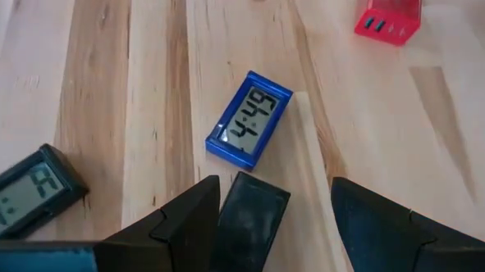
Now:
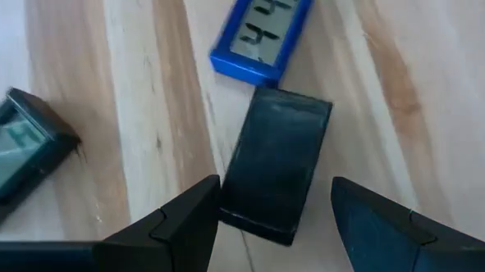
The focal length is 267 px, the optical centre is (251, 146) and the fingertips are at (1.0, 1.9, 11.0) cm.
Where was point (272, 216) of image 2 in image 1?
out of view
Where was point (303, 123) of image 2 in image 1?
[268, 201]
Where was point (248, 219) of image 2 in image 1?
out of view
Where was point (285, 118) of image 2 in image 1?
[256, 196]
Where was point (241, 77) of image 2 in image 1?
[226, 159]
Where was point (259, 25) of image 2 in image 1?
[244, 123]
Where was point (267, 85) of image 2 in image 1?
[244, 168]
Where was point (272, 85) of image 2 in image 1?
[248, 169]
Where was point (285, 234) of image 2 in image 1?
out of view
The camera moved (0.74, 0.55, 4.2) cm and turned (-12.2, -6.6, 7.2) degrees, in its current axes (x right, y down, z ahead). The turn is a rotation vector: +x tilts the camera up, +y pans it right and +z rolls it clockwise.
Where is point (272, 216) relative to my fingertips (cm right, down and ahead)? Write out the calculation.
In image 1: out of view, so can't triangulate
Depth ≈ 10.3 cm
Right of the camera = (x - centre x) · depth / focal length = (272 - 251) · 10.3 / 267 = 0.8 cm
Down from the camera = (y - centre y) · depth / focal length = (216 - 146) · 10.3 / 267 = 2.7 cm
From the fingertips = (right, down, depth) - fingertips = (0.8, 2.7, 10.3) - (1.0, 1.9, 11.0) = (-0.2, 0.8, -0.7) cm
Between the fingers? yes
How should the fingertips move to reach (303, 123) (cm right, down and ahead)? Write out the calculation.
In image 1: (268, 201)
Lens distortion: small, but the parallax is too slight for a reliable depth
Depth ≈ 11.0 cm
Right of the camera = (x - centre x) · depth / focal length = (303 - 251) · 11.0 / 267 = 2.1 cm
Down from the camera = (y - centre y) · depth / focal length = (123 - 146) · 11.0 / 267 = -0.9 cm
From the fingertips = (right, down, depth) - fingertips = (2.1, -0.9, 11.0) - (1.0, 1.9, 11.0) = (1.1, -2.8, 0.0) cm
Between the fingers? no
